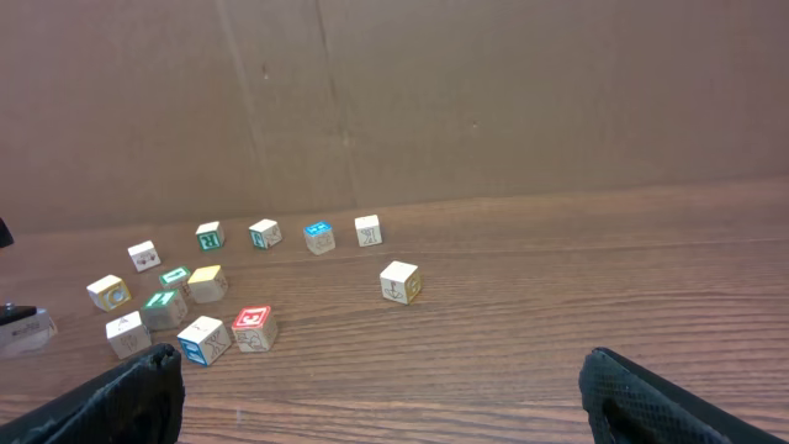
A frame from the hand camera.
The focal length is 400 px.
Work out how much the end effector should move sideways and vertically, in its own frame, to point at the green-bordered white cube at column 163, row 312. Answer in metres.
The alignment correction needed for the green-bordered white cube at column 163, row 312 in the gripper's frame is 0.242 metres to the left and 0.191 metres down.
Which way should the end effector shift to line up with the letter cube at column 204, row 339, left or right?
Left.
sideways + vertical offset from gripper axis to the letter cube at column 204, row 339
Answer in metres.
The in-plane displacement from the gripper axis to the letter cube at column 204, row 339 amounts to 0.170 metres to the left and 0.176 metres down.
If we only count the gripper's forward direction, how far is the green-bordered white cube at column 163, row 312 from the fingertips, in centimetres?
Approx. 26.7 centimetres.
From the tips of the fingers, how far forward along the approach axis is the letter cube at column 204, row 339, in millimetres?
About 209 millimetres.
